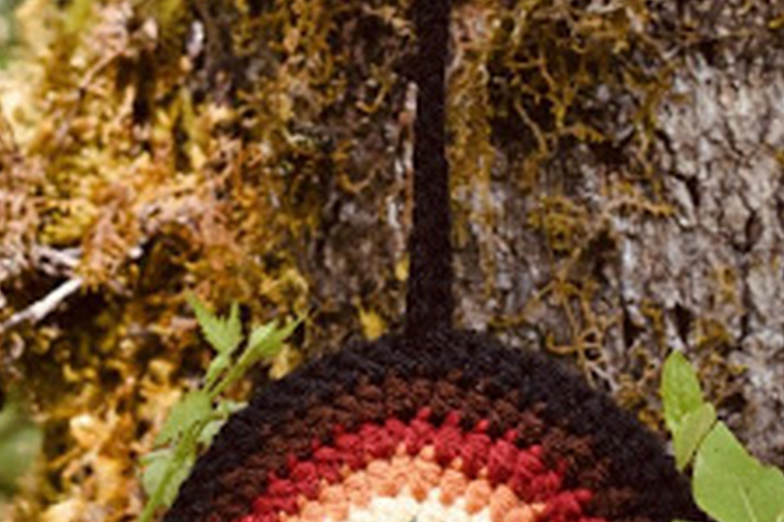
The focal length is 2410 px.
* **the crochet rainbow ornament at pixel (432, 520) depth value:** 39 cm
